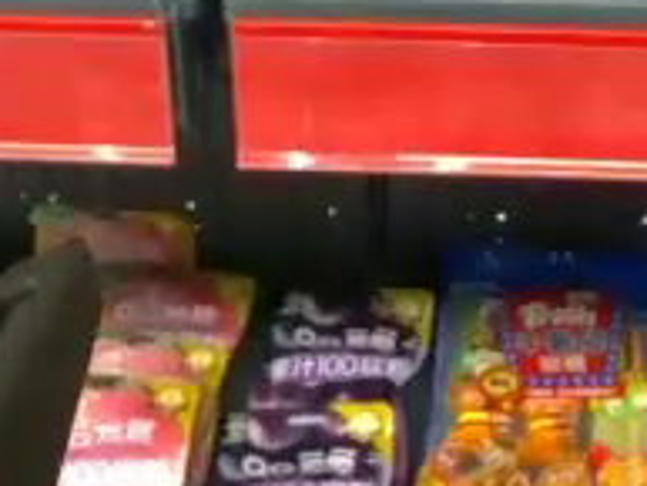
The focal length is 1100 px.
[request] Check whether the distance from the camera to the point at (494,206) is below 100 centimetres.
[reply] yes
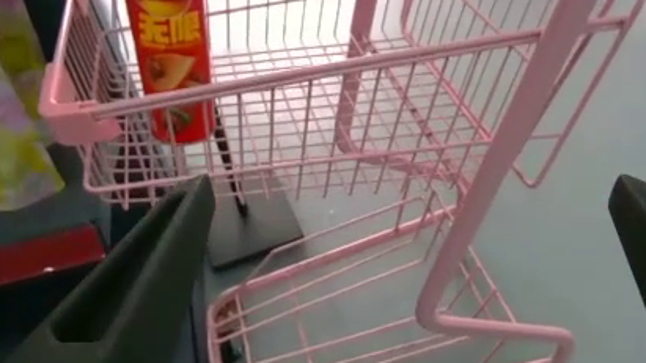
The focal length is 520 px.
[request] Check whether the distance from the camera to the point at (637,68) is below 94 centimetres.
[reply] no
